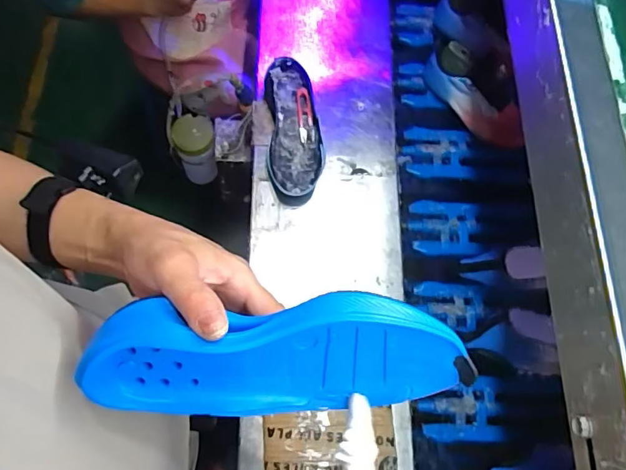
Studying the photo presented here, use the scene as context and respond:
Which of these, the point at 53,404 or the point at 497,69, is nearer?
the point at 53,404

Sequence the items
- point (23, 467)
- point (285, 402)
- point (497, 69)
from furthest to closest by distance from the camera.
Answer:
point (497, 69), point (285, 402), point (23, 467)

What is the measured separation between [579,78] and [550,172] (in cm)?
7.9

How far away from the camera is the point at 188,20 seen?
40.43 inches

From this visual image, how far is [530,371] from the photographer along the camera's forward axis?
0.746 metres

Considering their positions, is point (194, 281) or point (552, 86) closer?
point (194, 281)

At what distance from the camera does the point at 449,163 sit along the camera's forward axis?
0.897m

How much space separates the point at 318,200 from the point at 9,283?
556 mm

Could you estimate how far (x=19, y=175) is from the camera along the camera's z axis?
1.312 feet

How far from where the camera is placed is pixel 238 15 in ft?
3.496

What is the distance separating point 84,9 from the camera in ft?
3.056

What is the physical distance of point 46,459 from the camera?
27.7cm

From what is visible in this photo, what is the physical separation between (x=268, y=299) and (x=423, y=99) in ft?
2.319

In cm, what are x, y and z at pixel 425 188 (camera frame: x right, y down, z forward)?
(24.0, -9.9, 107.5)

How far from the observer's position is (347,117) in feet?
2.853

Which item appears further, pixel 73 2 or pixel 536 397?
pixel 73 2

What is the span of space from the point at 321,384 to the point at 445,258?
0.511 meters

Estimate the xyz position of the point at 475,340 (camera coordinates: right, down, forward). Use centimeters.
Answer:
(23.5, 15.4, 72.3)

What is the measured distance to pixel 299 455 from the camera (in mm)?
655

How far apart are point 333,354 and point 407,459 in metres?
0.447

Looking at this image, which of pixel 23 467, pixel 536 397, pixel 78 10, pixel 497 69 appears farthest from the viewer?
pixel 78 10

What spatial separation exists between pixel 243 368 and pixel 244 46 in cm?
93.4

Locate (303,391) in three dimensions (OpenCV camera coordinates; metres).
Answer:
(-0.007, 0.108, 0.334)
